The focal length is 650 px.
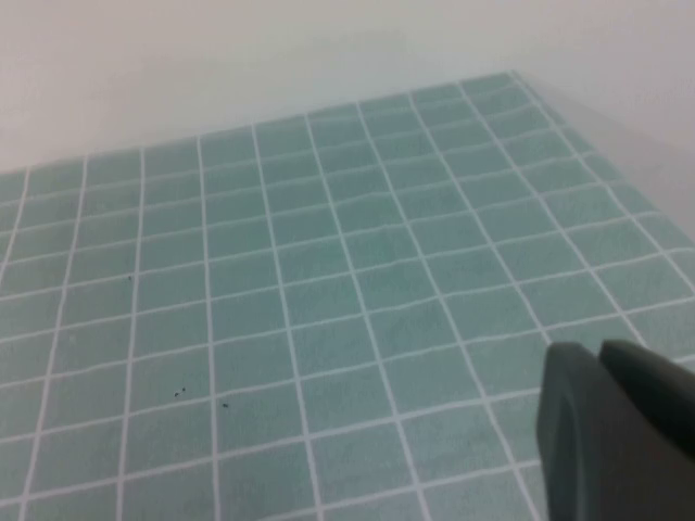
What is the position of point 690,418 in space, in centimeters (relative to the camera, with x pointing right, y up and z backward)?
(4.3, -1.8, -8.1)

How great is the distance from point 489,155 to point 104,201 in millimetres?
315

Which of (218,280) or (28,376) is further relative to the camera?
(218,280)

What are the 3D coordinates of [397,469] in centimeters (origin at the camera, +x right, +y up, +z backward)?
(2.9, -10.0, -32.8)

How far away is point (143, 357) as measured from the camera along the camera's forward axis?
1.317ft

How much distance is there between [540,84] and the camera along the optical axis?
0.645m

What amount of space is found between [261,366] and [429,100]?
1.120 feet

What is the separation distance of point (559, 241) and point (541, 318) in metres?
0.077

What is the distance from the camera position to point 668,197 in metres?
0.759

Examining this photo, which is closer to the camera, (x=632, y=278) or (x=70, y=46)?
(x=632, y=278)

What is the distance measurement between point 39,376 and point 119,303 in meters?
0.068

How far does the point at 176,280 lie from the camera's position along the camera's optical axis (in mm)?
454

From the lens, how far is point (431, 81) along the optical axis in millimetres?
629

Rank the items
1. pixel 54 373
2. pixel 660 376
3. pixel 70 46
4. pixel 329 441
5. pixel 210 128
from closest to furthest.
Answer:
pixel 660 376
pixel 329 441
pixel 54 373
pixel 70 46
pixel 210 128

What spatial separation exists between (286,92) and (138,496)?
0.391 m

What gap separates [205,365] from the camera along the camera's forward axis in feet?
1.287

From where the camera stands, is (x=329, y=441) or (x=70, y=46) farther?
(x=70, y=46)

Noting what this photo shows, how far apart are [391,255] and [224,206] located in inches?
5.81

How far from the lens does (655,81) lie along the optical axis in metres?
0.660

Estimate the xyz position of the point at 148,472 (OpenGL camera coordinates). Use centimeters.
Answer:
(-9.8, -10.6, -34.1)

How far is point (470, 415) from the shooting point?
34.7 centimetres

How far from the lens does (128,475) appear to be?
1.115 ft

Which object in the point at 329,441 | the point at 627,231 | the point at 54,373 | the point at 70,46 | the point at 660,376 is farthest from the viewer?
the point at 70,46
